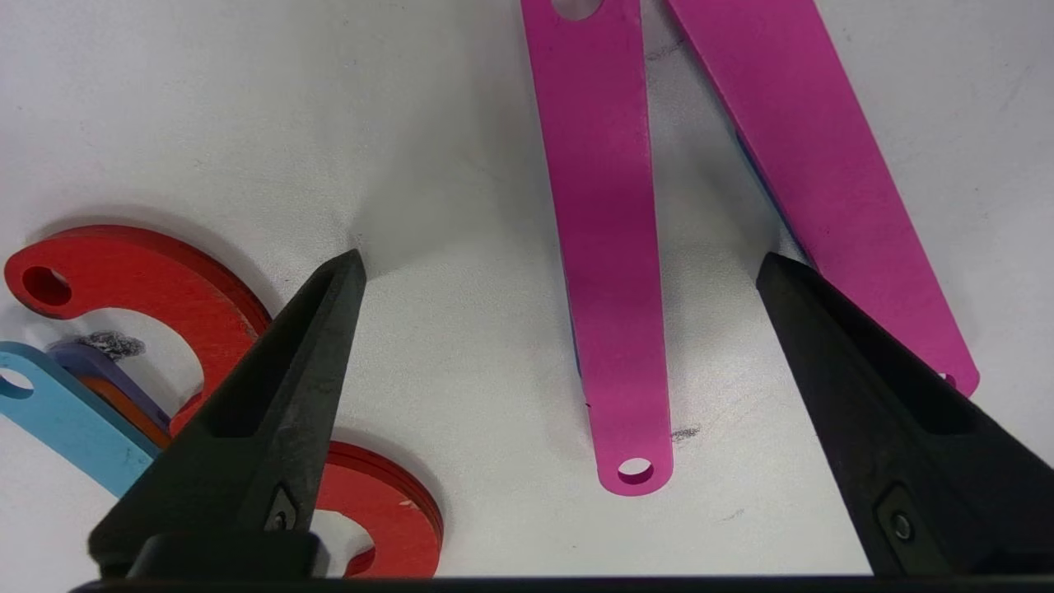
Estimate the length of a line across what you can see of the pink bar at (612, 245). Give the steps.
Actual size ≈ 2.0 cm
Edges: (562, 249), (656, 242)
Size in the image = sqrt((656 - 562)^2 + (249 - 242)^2) = 94 px
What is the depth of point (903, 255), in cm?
11.3
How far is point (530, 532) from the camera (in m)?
0.17
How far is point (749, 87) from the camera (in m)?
0.10
